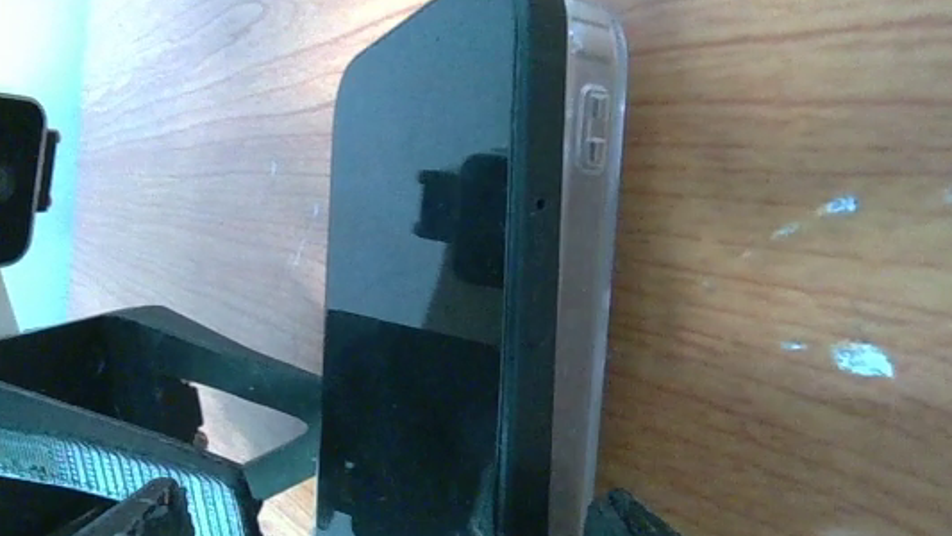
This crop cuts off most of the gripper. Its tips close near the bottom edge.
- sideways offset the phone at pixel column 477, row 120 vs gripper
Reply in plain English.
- Should be 0.5 inches to the right.
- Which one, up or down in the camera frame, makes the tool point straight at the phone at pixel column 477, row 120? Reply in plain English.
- Up, as the camera sees it.
